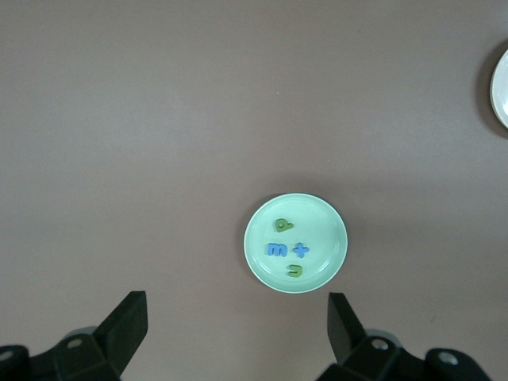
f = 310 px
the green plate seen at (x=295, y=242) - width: 20 cm
